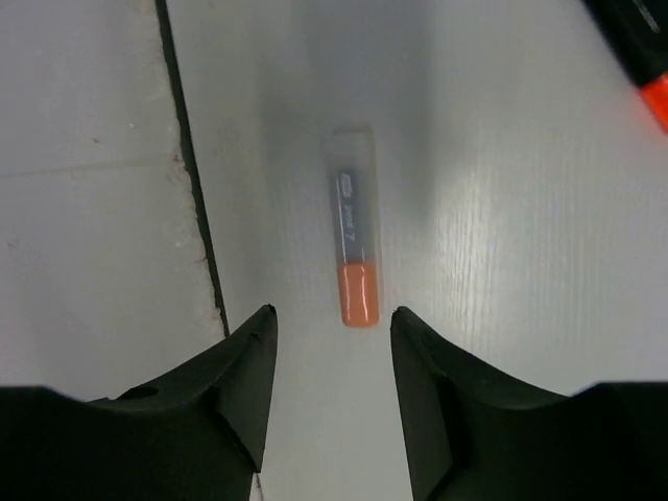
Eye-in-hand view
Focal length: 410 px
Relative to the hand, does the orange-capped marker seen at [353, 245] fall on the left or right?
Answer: Should be right.
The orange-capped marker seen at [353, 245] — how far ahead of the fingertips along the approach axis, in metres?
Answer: Close to 0.088 metres.
